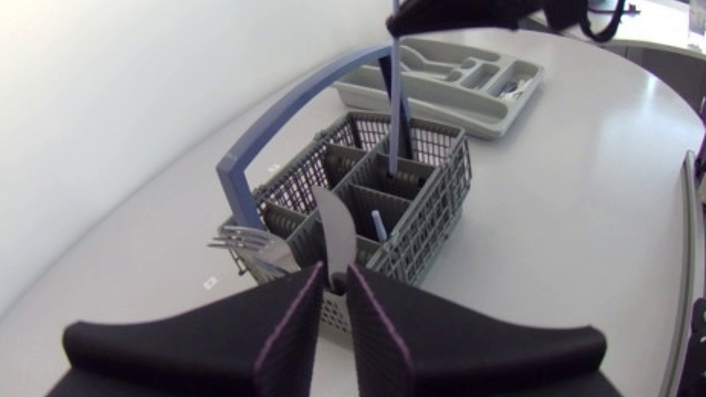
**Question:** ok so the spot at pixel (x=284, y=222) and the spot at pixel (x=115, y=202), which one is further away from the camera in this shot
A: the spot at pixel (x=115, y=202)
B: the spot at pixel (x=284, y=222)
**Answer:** A

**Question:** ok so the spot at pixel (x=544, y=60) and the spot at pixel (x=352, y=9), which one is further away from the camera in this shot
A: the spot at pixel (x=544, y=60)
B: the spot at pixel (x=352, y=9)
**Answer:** B

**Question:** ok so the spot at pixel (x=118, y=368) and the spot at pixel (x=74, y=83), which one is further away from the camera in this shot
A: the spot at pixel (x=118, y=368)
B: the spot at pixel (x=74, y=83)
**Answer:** B

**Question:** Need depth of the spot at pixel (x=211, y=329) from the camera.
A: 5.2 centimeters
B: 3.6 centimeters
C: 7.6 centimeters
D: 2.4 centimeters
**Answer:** A

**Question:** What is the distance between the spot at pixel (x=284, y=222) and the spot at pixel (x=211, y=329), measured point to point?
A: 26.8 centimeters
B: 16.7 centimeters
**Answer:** A

